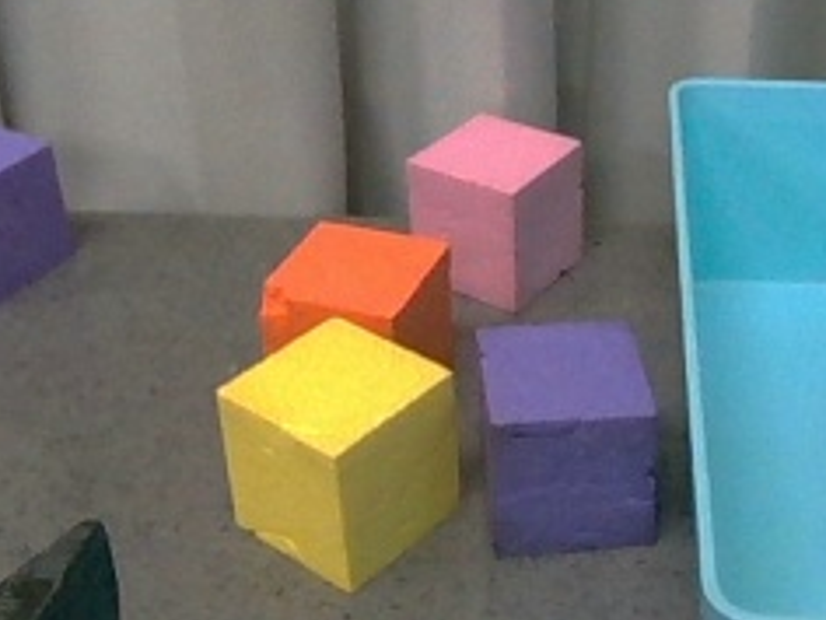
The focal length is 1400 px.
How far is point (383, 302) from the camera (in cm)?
53.6
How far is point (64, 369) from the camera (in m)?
0.604
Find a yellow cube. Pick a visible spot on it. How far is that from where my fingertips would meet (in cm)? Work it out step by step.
Where the fingertips would meet: at (658, 561), depth ≈ 10.0 cm
Yellow cube: at (341, 432), depth ≈ 46.5 cm
Forward = object depth - fingertip depth = 46.5 - 10.0 = 36.5 cm
Right of the fingertips ≈ -7.7 cm
Down from the fingertips ≈ 3.9 cm
Total distance = √(forward² + right² + down²) = √(36.5² + (-7.7)² + 3.9²) = 37.5 cm
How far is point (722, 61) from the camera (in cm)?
70.3
